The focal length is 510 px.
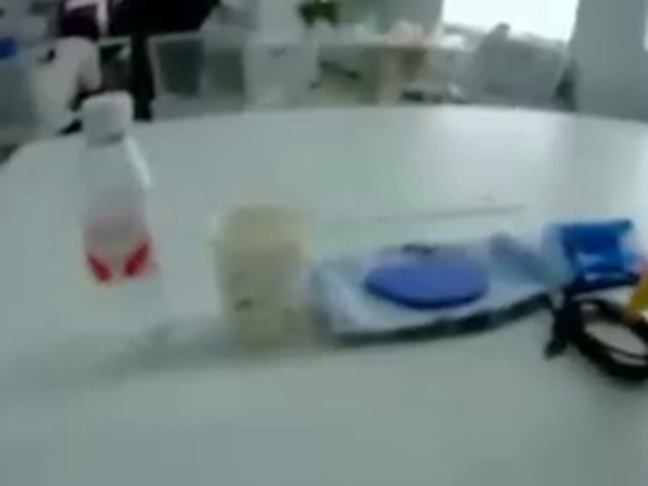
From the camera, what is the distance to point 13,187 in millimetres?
696

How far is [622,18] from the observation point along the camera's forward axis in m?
2.424

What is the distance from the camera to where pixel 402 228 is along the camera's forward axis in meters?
0.533

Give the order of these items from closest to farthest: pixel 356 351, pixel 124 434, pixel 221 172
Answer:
1. pixel 124 434
2. pixel 356 351
3. pixel 221 172

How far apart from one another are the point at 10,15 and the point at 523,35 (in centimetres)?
333.1

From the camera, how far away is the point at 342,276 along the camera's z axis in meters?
0.429

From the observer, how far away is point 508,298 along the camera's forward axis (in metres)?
0.395

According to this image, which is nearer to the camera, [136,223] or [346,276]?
[136,223]

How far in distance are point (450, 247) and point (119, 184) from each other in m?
0.310

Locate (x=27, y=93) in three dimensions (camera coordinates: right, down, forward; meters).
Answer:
(-1.311, -0.703, 1.936)

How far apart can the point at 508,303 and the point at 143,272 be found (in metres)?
0.273

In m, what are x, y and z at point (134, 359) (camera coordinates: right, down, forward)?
(-0.135, 0.077, 0.338)

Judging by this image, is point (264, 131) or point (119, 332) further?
point (264, 131)

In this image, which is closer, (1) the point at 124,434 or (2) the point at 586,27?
(1) the point at 124,434

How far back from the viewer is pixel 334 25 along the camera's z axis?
11.222 ft

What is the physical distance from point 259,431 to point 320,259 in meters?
0.202

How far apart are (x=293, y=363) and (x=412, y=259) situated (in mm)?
167

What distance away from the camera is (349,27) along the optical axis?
336.5cm

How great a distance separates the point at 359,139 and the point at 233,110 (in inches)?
55.03

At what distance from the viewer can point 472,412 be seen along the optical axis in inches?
11.56

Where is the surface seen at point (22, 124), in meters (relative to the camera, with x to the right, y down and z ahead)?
(-1.354, -0.575, 1.987)

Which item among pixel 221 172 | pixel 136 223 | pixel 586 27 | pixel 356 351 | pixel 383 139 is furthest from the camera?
pixel 586 27

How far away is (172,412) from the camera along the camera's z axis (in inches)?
11.53
